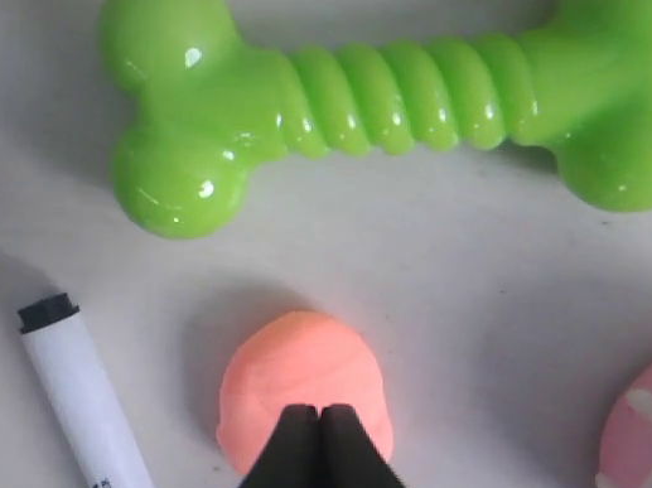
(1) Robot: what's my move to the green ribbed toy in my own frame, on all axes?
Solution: The move is 5.6 cm right, 6.5 cm up and 3.4 cm forward.
